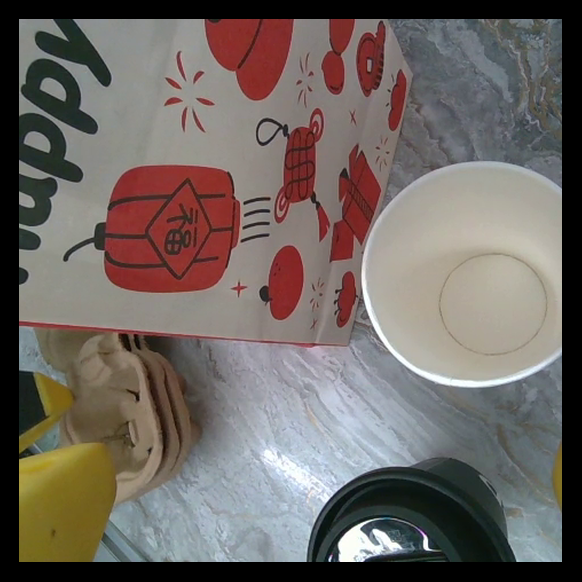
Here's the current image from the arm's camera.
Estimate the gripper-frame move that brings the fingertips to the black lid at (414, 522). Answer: right 0.032 metres; down 0.081 metres; forward 0.047 metres
